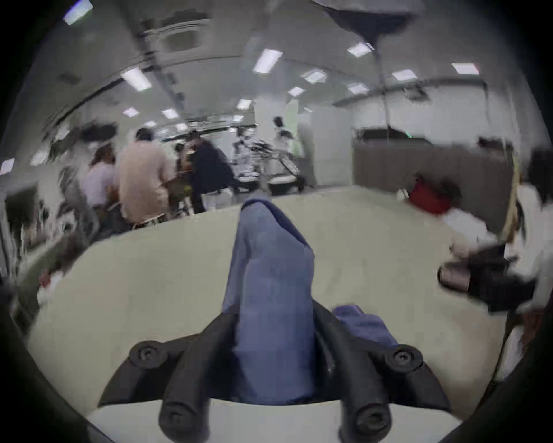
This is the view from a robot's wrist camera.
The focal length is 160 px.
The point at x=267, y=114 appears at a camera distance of 5.094 m.
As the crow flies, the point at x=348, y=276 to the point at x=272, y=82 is 6.730 m.
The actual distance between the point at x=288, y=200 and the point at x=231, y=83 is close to 7.544 m.
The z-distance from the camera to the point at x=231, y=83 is 5.245 m.
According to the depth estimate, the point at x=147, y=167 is 0.944 m from the camera.
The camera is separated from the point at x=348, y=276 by 0.317 m.
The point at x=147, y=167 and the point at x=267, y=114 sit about 5.437 m from each other.
